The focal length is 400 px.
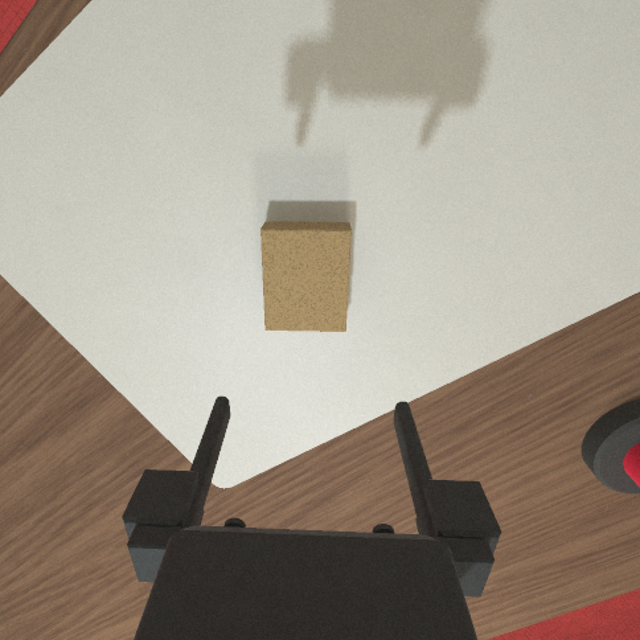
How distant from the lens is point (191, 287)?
302 millimetres

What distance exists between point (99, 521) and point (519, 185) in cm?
49.7

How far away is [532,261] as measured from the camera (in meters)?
0.294

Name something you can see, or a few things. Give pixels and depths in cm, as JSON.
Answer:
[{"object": "box", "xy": [306, 275], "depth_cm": 27.1}]

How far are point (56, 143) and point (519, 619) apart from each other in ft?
2.158

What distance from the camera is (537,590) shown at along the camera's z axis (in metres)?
0.450

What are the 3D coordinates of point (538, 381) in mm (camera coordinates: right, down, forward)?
(178, 51, 336)

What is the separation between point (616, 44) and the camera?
0.794ft

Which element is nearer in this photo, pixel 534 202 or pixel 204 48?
pixel 204 48

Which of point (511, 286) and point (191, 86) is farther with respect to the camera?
point (511, 286)

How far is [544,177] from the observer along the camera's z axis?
0.271 m

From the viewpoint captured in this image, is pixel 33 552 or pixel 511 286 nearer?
pixel 511 286

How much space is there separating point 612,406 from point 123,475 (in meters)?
0.449

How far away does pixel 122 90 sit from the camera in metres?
0.249

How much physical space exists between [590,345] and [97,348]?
1.295 ft

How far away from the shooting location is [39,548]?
433 millimetres

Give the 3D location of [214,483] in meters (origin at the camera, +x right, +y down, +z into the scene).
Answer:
(-0.104, 0.162, 0.386)

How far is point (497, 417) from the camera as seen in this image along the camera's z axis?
35.2 cm
